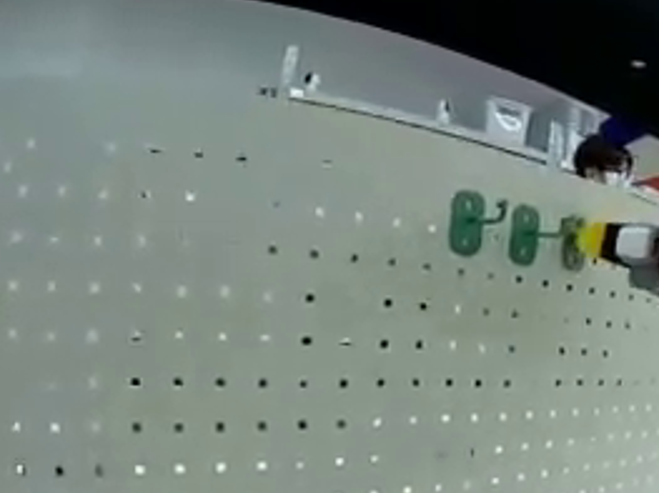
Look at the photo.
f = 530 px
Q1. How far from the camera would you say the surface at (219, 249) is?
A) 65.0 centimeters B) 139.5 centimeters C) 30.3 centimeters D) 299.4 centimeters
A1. C

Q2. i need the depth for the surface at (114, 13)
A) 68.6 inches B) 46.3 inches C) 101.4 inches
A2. C

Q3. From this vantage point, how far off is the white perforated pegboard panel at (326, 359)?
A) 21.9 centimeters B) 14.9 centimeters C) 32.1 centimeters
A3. C

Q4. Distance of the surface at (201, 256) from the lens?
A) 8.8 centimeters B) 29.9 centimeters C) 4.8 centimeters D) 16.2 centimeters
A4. B

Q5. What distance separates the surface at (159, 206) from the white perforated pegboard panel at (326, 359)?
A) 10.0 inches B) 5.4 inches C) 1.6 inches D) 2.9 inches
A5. B

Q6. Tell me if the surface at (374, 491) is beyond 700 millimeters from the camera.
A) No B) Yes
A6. A

